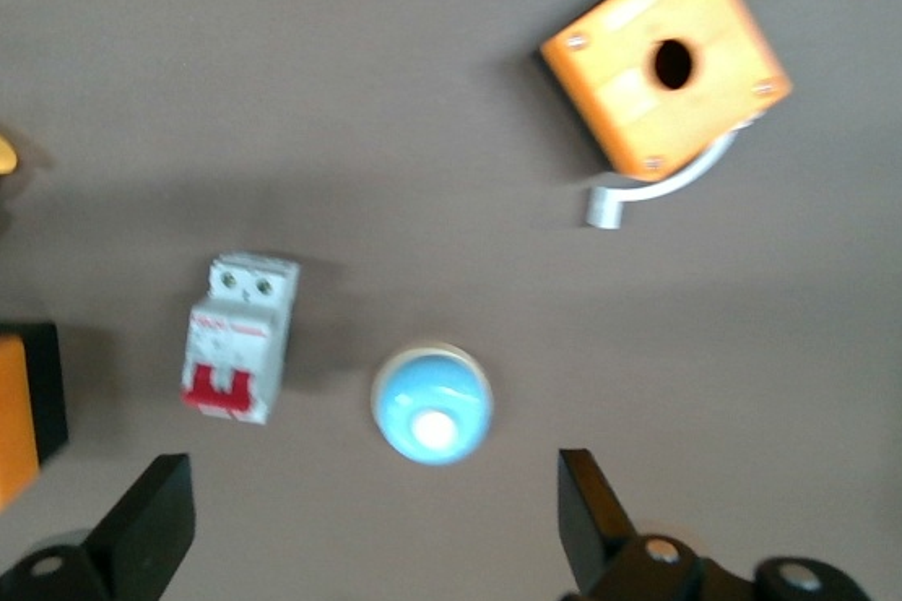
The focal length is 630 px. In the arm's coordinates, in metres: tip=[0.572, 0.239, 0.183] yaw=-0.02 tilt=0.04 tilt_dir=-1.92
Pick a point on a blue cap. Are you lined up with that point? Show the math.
Blue cap: at (433, 406)
Spot straight below the gripper: (398, 290)
Gap right in the picture: about 0.019 m
Gap up in the picture: about -0.052 m
Picture right, in the arm's axes = (cos(yaw), sin(yaw)) = (cos(-0.02), sin(-0.02)) = (1.000, -0.020)
Picture up, in the arm's axes = (-sin(yaw), cos(yaw)) = (0.020, 1.000)
Move = gap right * picture right + gap up * picture up = 0.019 * (1.000, -0.020) + (-0.052) * (0.020, 1.000) = (0.018, -0.052) m
Goal = tip + move = (0.572, 0.239) + (0.018, -0.052) = (0.590, 0.187) m
Length of the move = sqrt(0.018^2 + (-0.052)^2) = 0.055 m
Lined up (within 0.02 m)? 0.055 >= 0.02, so no
